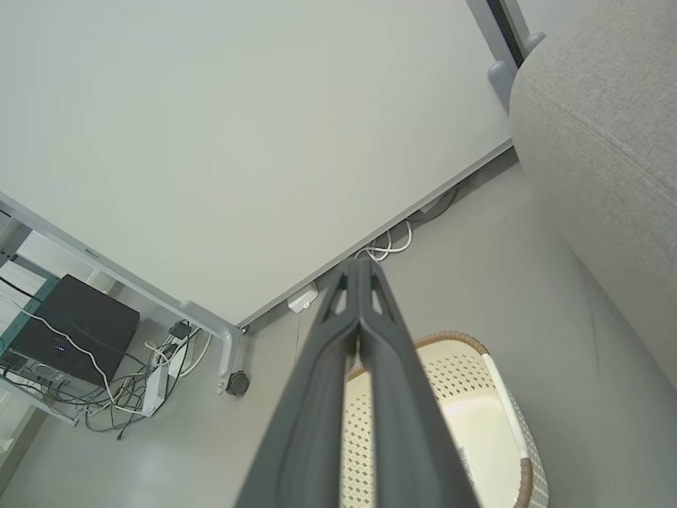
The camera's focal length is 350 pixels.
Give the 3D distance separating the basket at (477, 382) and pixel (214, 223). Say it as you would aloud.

Twenty-six inches.

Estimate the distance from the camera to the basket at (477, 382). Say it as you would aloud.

Twenty inches.

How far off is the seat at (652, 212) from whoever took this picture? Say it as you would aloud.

Eight inches.

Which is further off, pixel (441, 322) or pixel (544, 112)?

Pixel (441, 322).

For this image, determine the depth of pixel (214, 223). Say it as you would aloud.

Thirty-three inches.

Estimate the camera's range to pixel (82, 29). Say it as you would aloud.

Twenty-three inches.

